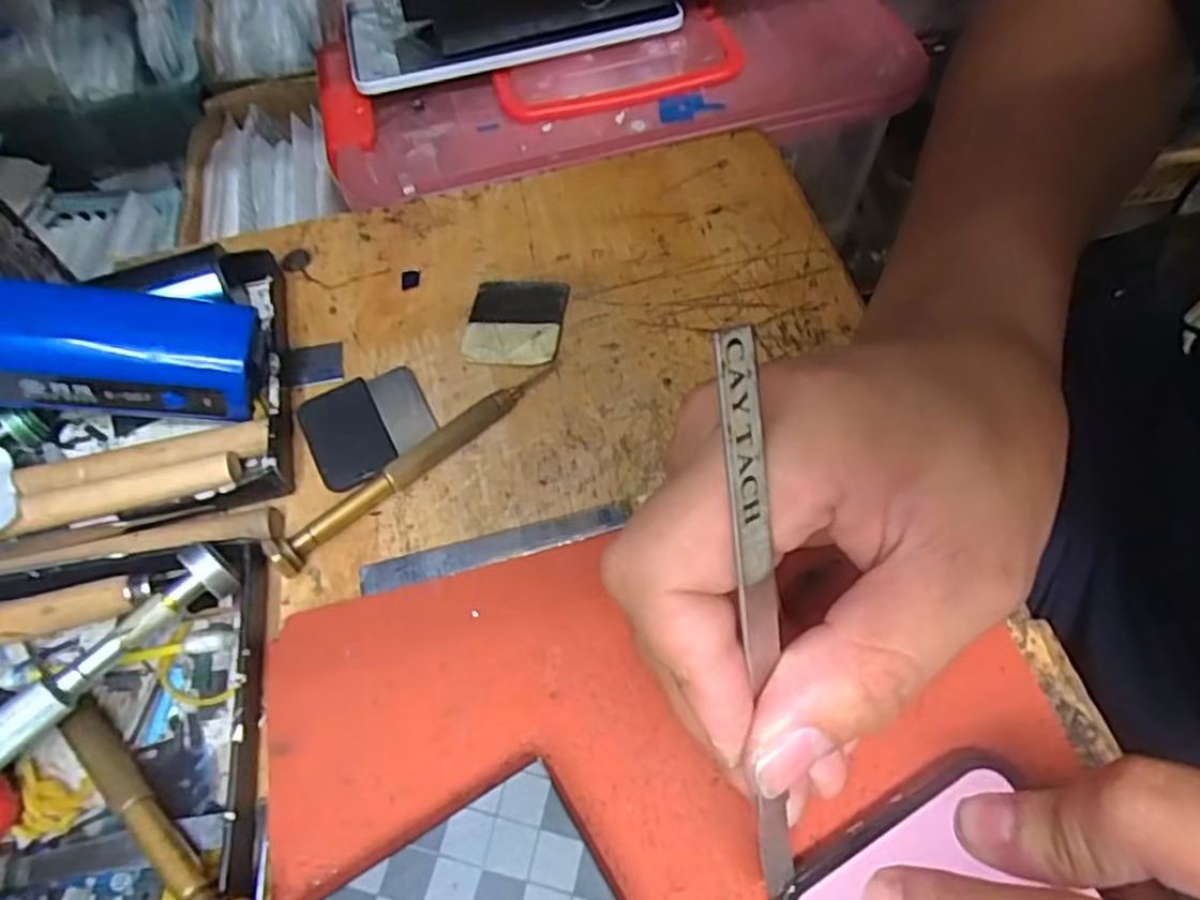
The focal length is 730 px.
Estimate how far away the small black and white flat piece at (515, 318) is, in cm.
27.1
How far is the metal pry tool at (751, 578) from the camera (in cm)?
14.7
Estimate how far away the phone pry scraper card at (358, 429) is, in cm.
25.0
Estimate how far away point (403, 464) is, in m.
0.23
